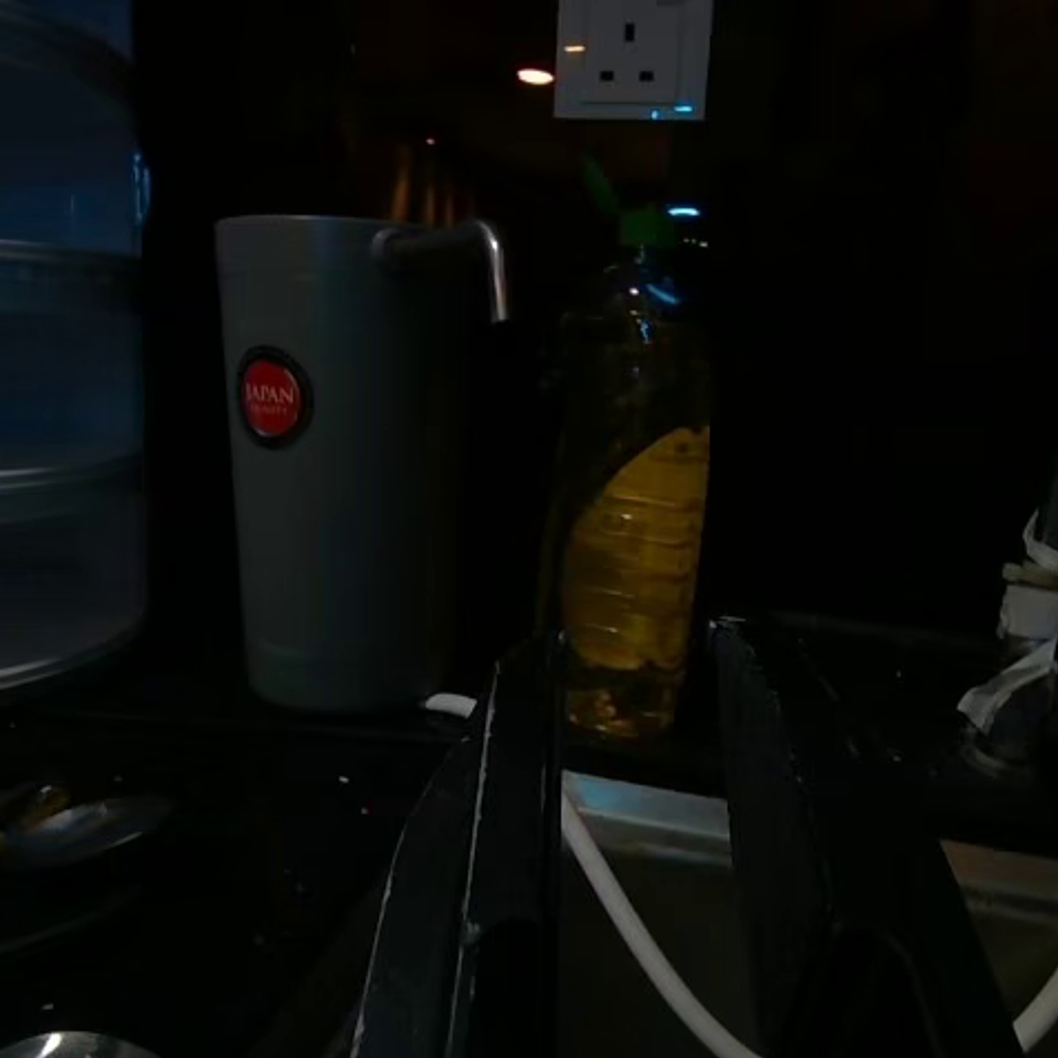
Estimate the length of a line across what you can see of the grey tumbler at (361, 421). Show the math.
True size ≈ 22.9 cm
Edge pixels: (361, 220), (361, 710)
Apparent size = 710 - 220 = 490 px
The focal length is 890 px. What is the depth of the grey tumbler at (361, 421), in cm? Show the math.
Depth = focal length * true size / apparent size = 890 * 22.9 / 490 = 41.6 cm
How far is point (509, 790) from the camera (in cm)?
7.6
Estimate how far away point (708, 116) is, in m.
0.453
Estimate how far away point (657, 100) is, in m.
0.454
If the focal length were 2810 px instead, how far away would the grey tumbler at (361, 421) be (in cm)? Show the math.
Depth = focal length * true size / apparent size = 2810 * 22.9 / 490 = 131.3 cm
